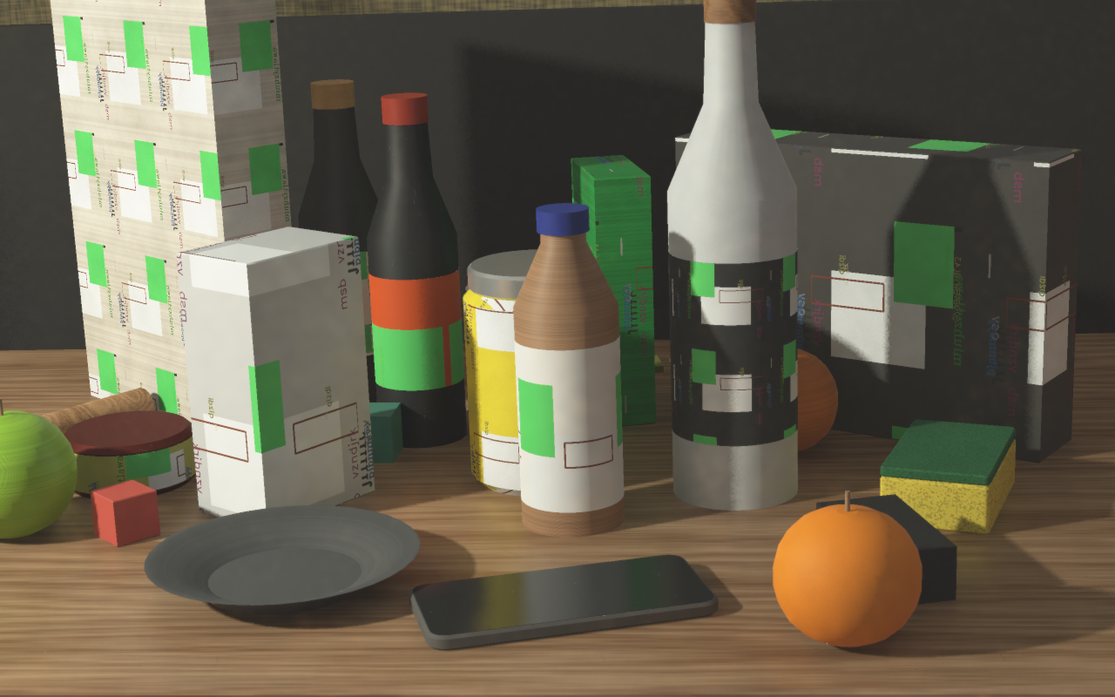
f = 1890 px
The bottle seen at 415,285 sits 123.1 cm from the camera.
The can seen at 133,450 sits 117.0 cm from the camera.
The sponge seen at 952,473 sits 106.4 cm from the camera.
The point at 83,292 sits 138.6 cm from the camera.
